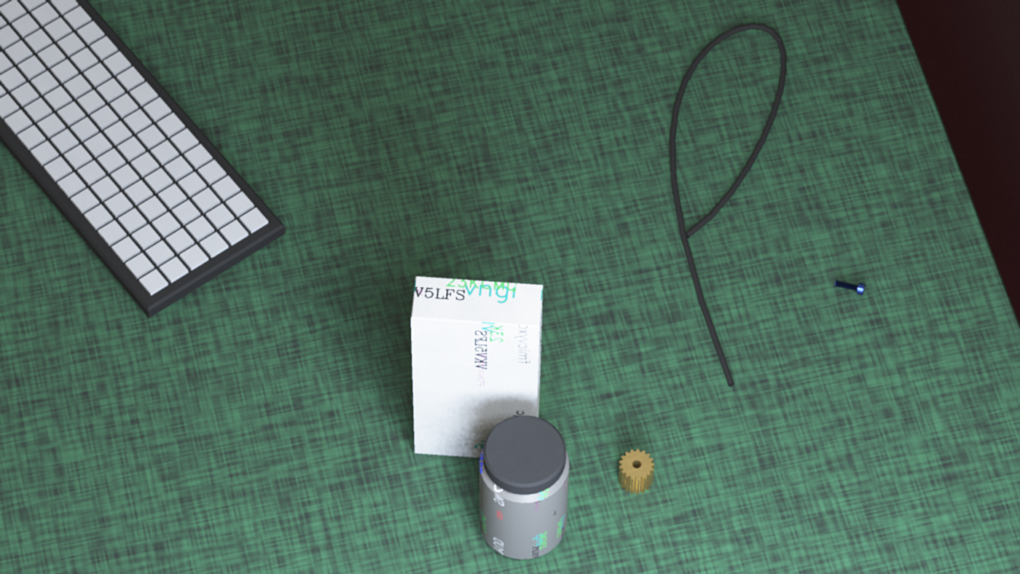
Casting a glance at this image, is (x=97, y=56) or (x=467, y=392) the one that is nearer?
(x=467, y=392)

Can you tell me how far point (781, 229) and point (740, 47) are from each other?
0.179 m

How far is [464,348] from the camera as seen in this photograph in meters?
2.620

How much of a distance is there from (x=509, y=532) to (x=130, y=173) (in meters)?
0.451

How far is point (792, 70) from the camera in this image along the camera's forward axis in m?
2.949

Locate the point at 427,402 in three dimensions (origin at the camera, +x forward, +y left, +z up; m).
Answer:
(2.688, 0.061, -0.085)

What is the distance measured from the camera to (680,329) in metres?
2.815

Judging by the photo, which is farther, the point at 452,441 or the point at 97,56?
the point at 97,56

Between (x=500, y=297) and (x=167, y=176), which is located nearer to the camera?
(x=500, y=297)

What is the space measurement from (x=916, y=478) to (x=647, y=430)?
0.207 m

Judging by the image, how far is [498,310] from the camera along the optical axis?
8.511 ft

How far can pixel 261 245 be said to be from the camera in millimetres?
2846

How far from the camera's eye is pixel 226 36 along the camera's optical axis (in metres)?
2.962

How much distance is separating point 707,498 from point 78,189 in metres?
0.557

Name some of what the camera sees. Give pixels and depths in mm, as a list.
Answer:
- box [472,360]: 2633 mm

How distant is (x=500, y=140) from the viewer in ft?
9.545

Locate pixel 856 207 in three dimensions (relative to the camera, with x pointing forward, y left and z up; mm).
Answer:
(2878, -274, 63)

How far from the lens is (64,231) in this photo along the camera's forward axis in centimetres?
285.9
